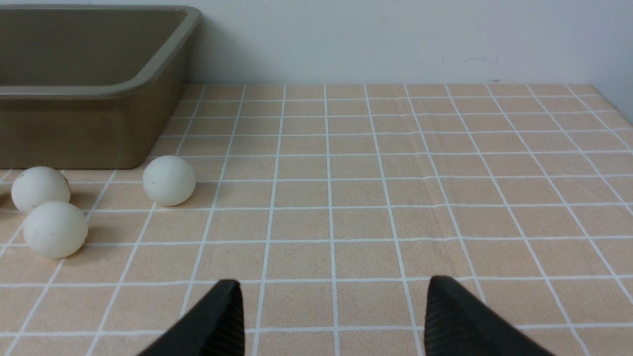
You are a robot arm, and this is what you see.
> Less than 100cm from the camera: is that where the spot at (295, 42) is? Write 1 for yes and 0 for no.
1
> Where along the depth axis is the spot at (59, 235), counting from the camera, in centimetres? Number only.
32.0
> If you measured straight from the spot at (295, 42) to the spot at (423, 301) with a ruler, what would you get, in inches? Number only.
14.2
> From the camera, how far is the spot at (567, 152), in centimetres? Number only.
45.2
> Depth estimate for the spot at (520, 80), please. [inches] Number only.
22.8
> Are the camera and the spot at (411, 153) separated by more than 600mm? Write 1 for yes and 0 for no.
0
